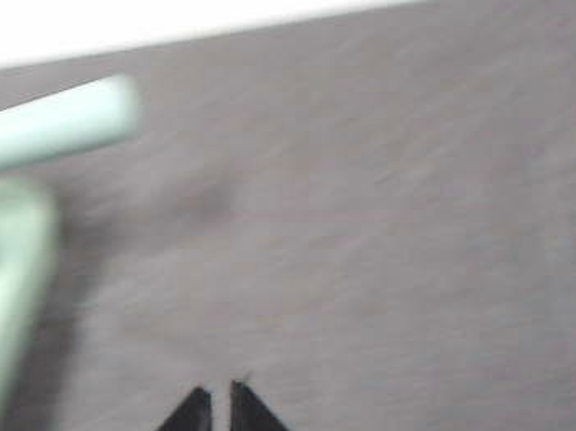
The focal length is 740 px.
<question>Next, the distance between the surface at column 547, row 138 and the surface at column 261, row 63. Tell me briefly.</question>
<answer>10.3 in or so.</answer>
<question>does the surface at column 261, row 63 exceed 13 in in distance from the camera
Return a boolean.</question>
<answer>true</answer>
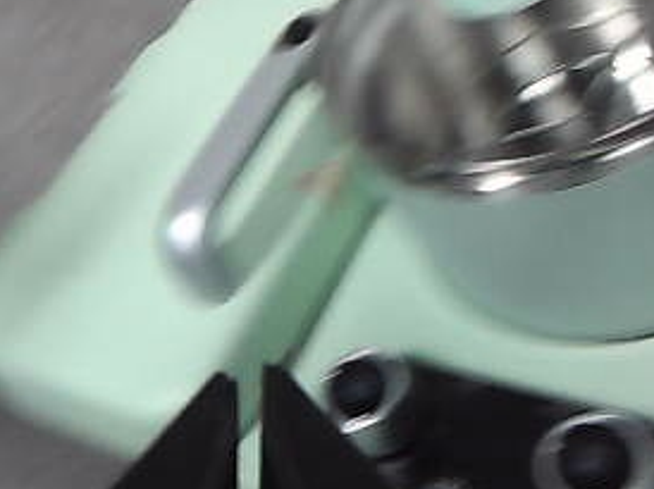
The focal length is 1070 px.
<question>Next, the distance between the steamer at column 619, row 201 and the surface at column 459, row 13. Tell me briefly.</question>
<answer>4.0 in or so.</answer>
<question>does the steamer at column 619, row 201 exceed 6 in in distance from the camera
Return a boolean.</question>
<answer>true</answer>
